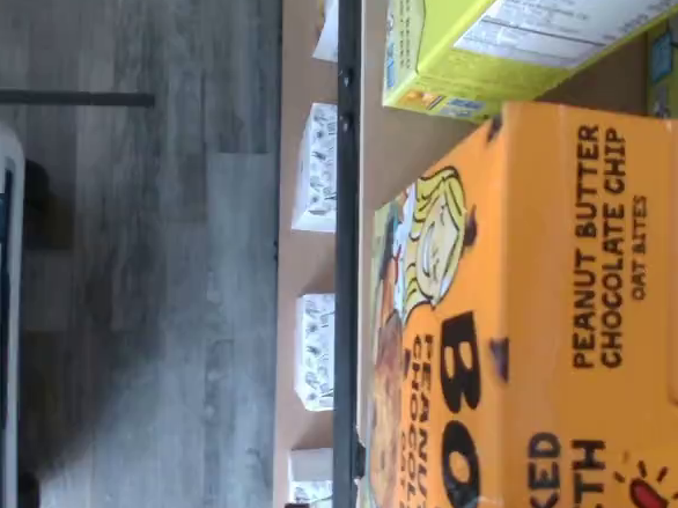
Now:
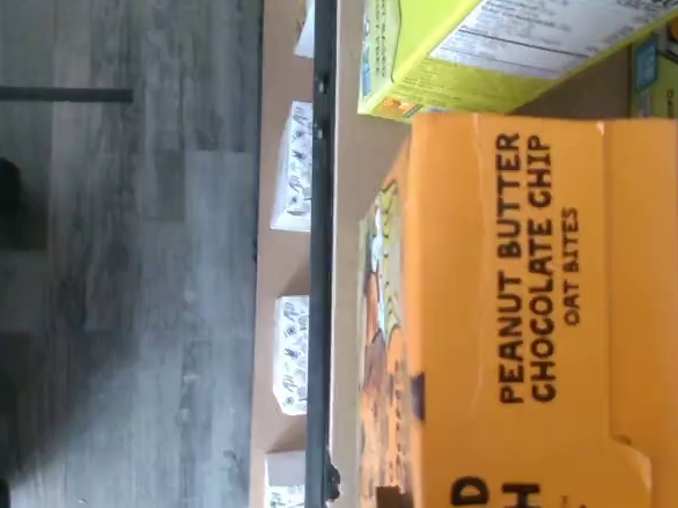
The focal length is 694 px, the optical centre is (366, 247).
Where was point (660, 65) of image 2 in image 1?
[675, 56]
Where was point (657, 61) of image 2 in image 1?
[673, 52]
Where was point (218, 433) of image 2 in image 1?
[241, 430]
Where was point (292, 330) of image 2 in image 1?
[314, 327]
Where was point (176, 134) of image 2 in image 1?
[198, 137]
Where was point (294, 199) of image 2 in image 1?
[315, 199]
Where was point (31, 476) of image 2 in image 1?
[60, 472]
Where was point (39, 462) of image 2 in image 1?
[68, 458]
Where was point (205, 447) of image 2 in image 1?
[228, 444]
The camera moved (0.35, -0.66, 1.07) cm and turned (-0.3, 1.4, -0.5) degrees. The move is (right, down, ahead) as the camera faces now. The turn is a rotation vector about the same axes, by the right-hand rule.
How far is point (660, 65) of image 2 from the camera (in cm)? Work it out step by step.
Match in image 1: (675, 56)
Lens distortion: small
Without the rotation = (675, 56) rotated by (0.3, -1.4, 0.5) degrees = (657, 57)
Disparity in y = 57 − 65 = -8 px, too small to triangulate
Estimated depth ≈ 27.1 cm
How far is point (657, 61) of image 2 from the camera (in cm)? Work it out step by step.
Match in image 1: (673, 52)
Lens distortion: small
Without the rotation = (673, 52) rotated by (0.3, -1.4, 0.5) degrees = (655, 53)
Disparity in y = 53 − 61 = -8 px, too small to triangulate
Estimated depth ≈ 27.2 cm
